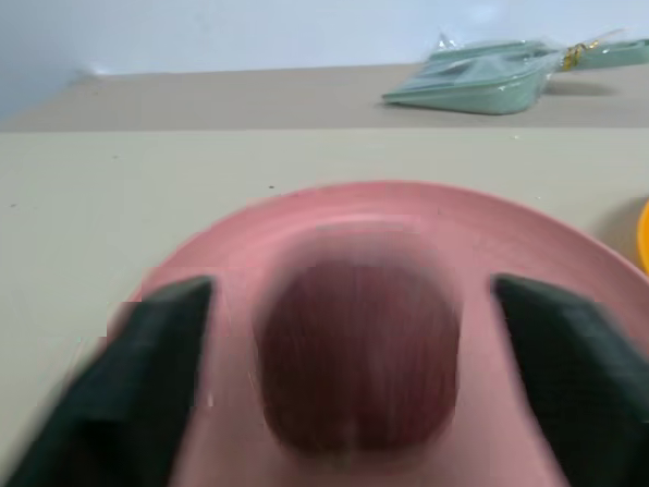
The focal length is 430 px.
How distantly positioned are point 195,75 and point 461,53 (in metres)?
0.303

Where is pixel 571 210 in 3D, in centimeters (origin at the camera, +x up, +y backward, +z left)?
(1.7, -22.9, -13.1)

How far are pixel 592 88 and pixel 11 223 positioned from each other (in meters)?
0.465

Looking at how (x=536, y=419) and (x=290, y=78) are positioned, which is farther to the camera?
(x=290, y=78)

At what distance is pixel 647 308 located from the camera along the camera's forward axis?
0.146 meters

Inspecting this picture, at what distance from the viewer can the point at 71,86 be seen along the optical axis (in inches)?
20.72

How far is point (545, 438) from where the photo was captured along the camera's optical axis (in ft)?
0.253

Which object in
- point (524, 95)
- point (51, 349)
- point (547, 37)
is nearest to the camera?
point (51, 349)

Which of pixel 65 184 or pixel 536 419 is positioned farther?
pixel 65 184

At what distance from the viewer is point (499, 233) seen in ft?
0.628

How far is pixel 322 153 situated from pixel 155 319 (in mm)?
249

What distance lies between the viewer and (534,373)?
82 mm

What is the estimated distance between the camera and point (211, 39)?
506mm

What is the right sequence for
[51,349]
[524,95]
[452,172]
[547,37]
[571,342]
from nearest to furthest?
1. [571,342]
2. [51,349]
3. [452,172]
4. [524,95]
5. [547,37]

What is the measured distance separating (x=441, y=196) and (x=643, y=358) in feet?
0.498

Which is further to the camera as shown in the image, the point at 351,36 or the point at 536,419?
the point at 351,36

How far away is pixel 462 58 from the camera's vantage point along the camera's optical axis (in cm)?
43.1

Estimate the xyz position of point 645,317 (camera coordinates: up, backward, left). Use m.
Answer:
(-0.025, -0.145, -0.108)

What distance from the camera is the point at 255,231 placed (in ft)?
0.658

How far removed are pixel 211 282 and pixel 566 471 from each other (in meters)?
0.076

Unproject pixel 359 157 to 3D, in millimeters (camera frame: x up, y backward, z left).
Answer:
(59, -297, -24)

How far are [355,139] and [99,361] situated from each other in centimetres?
28.3

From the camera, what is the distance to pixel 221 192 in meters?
0.270
